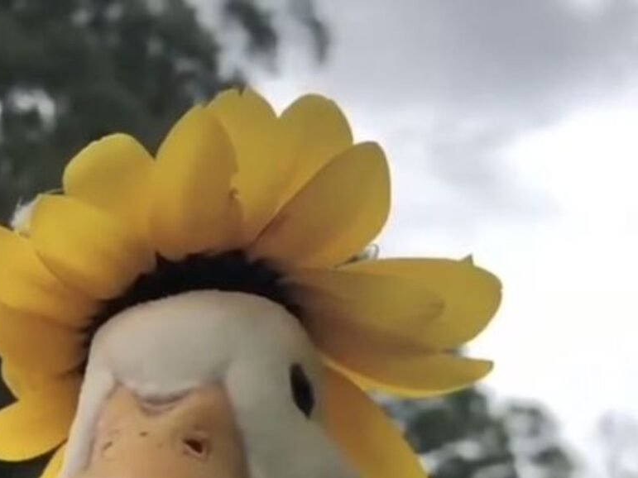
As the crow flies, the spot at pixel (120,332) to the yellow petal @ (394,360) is 2.8 inches.
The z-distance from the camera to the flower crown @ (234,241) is 24.7 inches.
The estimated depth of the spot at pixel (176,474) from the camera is 23.0 inches.
